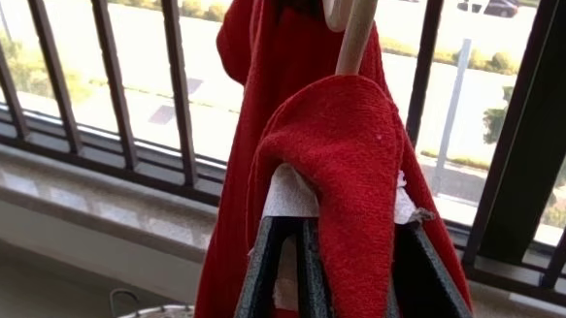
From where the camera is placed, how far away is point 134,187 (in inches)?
52.94

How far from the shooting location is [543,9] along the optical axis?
32.92 inches

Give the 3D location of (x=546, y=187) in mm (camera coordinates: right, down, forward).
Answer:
(403, 44, 957)

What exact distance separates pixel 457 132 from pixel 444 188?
10.8cm

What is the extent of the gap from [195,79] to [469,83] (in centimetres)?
49.7

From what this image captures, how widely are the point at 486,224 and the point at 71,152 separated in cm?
87.6

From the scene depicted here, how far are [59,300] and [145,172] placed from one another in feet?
1.28

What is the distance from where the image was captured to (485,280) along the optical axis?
102.6 cm

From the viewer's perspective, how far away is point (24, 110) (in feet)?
4.70

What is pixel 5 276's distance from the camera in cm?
147.1

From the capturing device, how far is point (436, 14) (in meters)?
0.92

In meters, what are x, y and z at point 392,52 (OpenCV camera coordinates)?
(0.168, -0.161, 0.968)

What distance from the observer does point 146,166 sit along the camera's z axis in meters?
1.33

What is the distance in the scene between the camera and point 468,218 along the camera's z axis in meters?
1.08

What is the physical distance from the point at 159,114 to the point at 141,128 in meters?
0.07

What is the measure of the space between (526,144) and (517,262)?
0.22 metres

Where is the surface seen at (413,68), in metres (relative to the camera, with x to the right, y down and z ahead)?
(0.202, -0.140, 0.983)

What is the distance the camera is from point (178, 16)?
1112 mm
